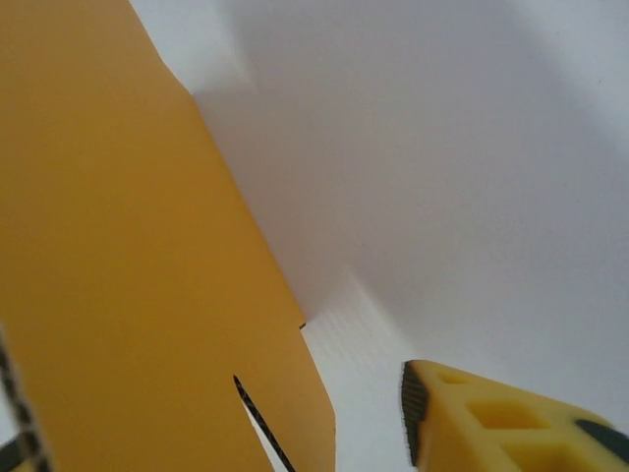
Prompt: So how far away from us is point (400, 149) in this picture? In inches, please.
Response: ~7.9 inches

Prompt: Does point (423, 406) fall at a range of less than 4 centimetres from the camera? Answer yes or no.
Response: no

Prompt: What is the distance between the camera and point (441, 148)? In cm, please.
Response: ~19.8 centimetres

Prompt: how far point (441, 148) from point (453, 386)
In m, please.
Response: ~0.148 metres

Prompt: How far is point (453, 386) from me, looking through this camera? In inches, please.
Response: ~3.0 inches

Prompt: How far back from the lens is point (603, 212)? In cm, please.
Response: ~18.4 centimetres

